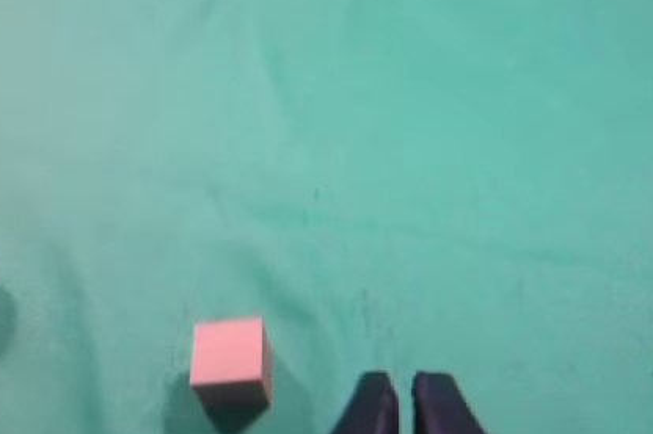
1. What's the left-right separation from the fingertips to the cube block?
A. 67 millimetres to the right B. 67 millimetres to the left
B
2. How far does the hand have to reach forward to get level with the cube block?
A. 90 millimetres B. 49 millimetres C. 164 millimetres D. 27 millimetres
C
